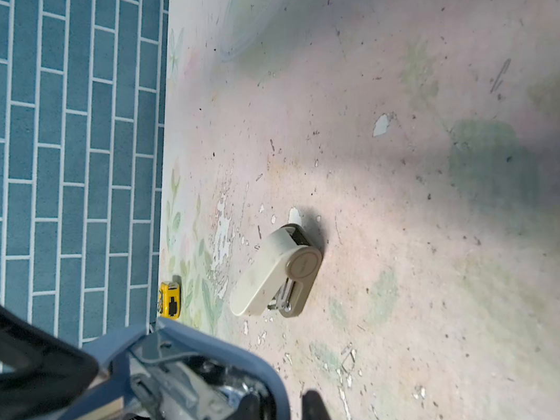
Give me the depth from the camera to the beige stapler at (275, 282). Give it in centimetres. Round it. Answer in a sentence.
In this image, the depth of the beige stapler at (275, 282) is roughly 23 centimetres.
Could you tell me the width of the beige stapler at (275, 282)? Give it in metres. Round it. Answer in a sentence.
The beige stapler at (275, 282) is roughly 0.04 metres across.
